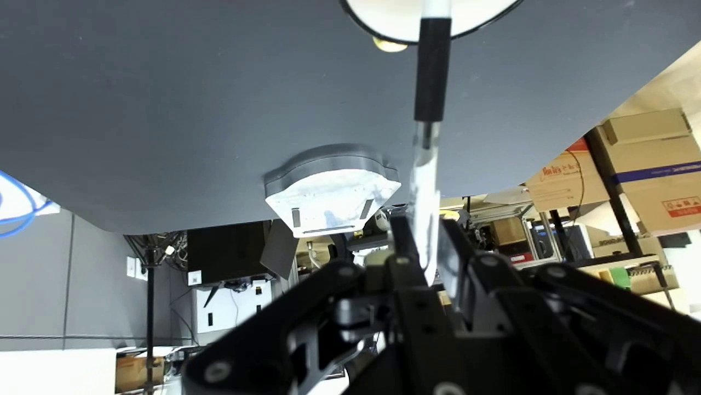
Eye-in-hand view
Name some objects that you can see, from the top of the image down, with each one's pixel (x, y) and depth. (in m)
1. yellow object: [385, 46], 0.224 m
2. cardboard box: [654, 159], 2.300 m
3. black metal pole: [600, 159], 2.376 m
4. cardboard box: [572, 177], 2.314 m
5. cardboard box: [510, 230], 4.143 m
6. black metal pole: [563, 241], 3.147 m
7. cardboard box: [131, 374], 2.399 m

